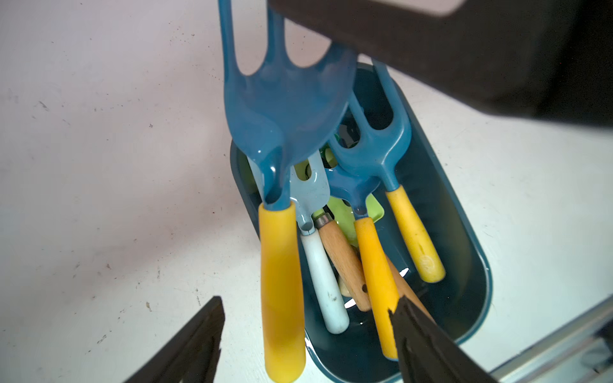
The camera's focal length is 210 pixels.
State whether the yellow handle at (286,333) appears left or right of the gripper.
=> Left
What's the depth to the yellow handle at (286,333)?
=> ~11.0 centimeters
